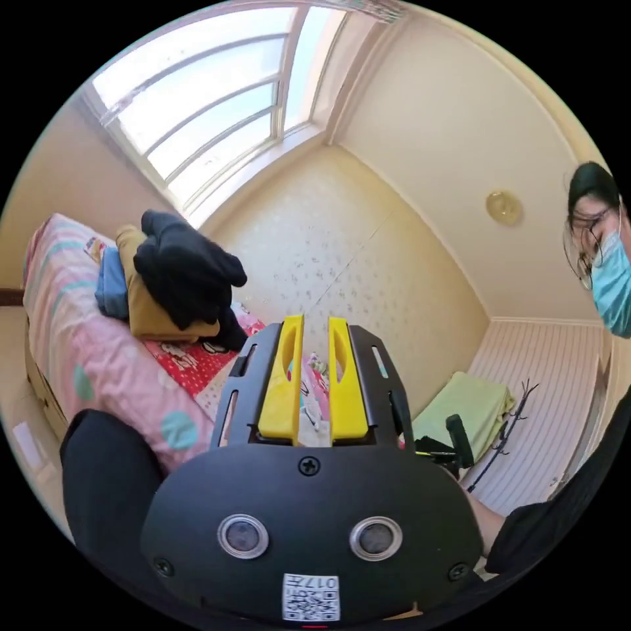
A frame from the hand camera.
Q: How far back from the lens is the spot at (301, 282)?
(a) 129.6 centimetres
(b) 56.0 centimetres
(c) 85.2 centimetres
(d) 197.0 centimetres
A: d
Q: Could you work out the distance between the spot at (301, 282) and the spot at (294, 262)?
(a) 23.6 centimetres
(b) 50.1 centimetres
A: a
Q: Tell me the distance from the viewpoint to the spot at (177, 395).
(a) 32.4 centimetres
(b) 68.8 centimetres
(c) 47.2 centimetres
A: a
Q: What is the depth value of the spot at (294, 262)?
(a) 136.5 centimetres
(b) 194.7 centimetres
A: b
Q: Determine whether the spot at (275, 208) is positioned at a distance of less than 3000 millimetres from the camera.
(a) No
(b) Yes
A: b
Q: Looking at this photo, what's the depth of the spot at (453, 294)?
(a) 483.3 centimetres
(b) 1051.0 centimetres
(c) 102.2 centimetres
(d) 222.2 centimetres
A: d
